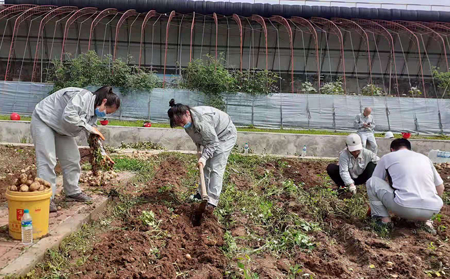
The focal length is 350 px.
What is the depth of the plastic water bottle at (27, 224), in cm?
299.2
